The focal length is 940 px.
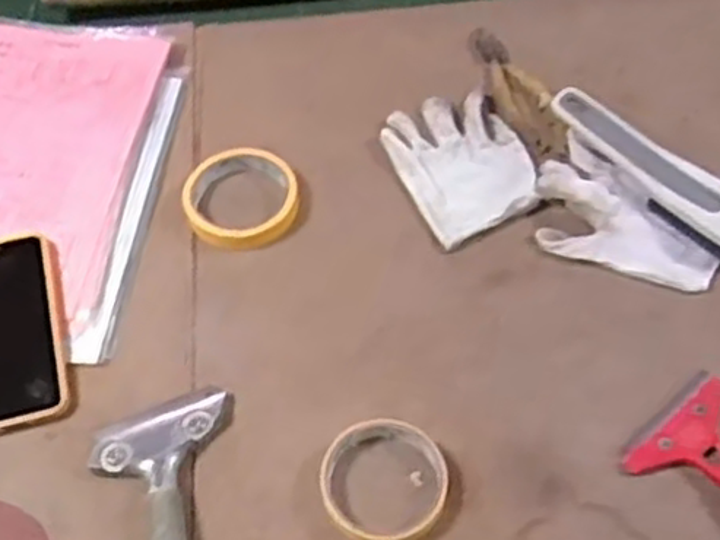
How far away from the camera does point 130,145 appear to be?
0.843 metres

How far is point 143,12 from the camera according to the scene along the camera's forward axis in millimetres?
956

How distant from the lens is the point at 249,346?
0.731m

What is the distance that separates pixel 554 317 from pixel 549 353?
0.031 m

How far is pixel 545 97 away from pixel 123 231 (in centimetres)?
38.1

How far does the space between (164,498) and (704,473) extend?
37.2 centimetres

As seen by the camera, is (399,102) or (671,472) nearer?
(671,472)

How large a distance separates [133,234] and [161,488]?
239 millimetres

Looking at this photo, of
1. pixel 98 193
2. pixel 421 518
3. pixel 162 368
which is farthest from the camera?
pixel 98 193

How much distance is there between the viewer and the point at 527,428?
68.8cm

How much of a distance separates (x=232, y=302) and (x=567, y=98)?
0.326m

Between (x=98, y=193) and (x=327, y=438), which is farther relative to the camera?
(x=98, y=193)

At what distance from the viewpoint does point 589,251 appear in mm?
756

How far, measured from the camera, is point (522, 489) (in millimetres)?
664

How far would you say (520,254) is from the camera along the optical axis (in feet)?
2.497

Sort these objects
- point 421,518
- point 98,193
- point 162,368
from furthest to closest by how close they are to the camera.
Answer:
point 98,193, point 162,368, point 421,518

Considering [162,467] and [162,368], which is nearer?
[162,467]

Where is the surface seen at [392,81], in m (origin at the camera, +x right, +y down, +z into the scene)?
(0.029, -0.171, 0.856)

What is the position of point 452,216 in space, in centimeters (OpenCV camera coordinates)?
(7.6, -4.4, 77.9)

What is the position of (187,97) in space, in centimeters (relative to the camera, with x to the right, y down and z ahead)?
(-16.0, -16.0, 87.1)

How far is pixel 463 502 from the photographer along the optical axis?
0.658 meters

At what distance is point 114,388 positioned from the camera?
2.336ft

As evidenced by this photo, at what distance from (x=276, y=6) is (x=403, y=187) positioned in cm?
28.4
